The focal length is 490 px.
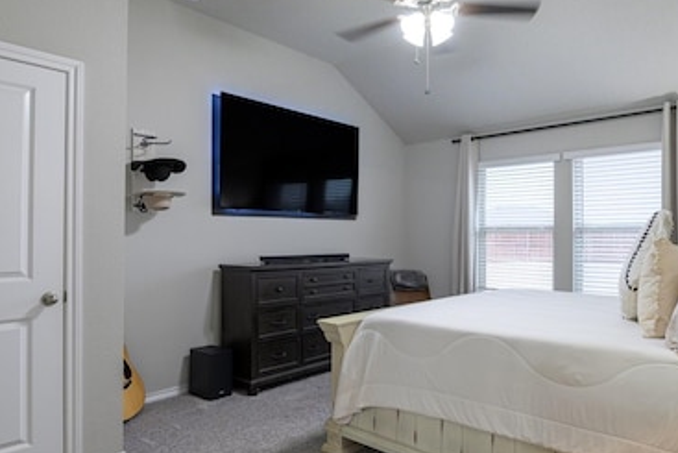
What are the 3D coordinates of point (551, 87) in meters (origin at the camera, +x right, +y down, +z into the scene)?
(1.96, -1.27, 4.38)

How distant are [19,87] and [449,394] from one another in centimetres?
235

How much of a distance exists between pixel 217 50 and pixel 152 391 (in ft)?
8.75

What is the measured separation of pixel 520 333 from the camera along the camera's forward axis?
1.96m

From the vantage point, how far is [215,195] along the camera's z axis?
4.05 m

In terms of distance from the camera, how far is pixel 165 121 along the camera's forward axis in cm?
380

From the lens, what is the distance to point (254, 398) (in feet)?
11.8

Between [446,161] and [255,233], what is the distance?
96.8 inches

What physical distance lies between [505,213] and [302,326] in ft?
8.47

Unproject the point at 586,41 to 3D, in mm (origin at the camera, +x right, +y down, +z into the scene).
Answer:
(1991, -1473, 3804)

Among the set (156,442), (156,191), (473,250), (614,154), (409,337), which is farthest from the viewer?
(473,250)

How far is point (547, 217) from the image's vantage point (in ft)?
15.9

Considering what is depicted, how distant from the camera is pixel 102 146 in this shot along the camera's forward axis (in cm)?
260

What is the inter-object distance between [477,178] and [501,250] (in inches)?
33.2

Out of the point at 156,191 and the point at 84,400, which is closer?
the point at 84,400

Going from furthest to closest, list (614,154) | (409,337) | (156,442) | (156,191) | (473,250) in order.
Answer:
(473,250), (614,154), (156,191), (156,442), (409,337)

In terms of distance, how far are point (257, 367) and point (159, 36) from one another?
2541 millimetres

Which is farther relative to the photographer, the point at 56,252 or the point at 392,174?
the point at 392,174

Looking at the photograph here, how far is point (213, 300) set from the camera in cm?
405

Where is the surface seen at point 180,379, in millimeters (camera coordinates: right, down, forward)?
(-1176, 1162, 3831)

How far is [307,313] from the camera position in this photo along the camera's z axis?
4.03m

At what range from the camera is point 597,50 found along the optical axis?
3.85 meters
